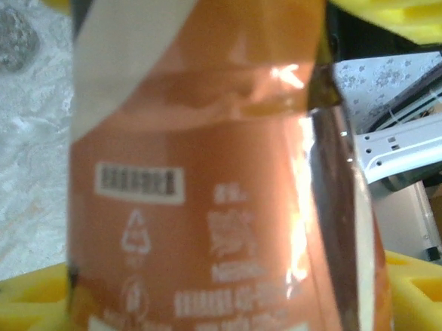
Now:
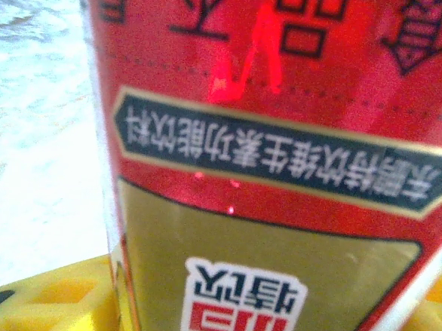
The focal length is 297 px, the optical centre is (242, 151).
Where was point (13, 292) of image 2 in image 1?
on the gripper
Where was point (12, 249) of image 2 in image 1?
out of view
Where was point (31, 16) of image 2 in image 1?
out of view
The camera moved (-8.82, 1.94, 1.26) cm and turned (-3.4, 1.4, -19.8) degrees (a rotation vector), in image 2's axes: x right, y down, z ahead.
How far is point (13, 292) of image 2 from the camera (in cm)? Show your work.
Match in image 1: it moves with the camera, so can't triangulate
Estimated depth ≈ 6.3 cm
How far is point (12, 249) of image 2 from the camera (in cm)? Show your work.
Match in image 1: out of view, so can't triangulate
Estimated depth ≈ 19.8 cm
